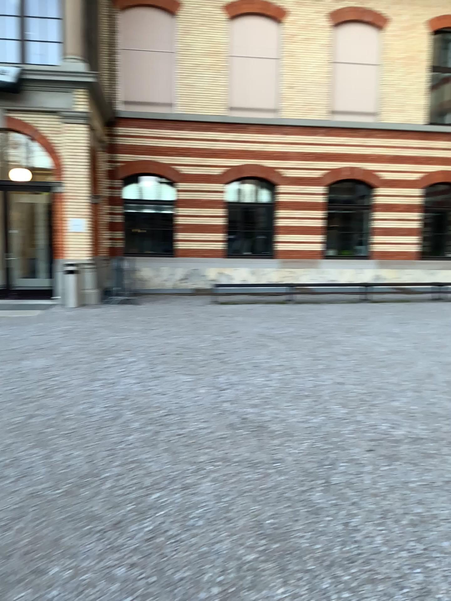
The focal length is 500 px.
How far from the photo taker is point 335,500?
301 cm

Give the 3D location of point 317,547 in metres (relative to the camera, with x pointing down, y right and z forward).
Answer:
(1.30, 0.48, 2.55)

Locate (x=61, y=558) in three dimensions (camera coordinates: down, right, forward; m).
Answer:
(1.30, -0.80, 2.44)

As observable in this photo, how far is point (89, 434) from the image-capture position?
3961mm

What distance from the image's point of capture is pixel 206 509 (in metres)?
2.88

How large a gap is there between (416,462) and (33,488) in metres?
2.60

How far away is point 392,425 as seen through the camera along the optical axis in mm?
4203

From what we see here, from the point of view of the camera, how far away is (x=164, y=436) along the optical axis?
12.9 ft

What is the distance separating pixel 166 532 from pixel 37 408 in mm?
2320

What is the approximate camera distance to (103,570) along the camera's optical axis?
236 cm

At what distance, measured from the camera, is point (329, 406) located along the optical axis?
4652 mm

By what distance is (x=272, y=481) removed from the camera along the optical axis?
323cm

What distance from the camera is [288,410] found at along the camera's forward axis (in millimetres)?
4543

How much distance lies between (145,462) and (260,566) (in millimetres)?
1317

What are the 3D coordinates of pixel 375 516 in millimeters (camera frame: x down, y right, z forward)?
(1271, 863, 2832)
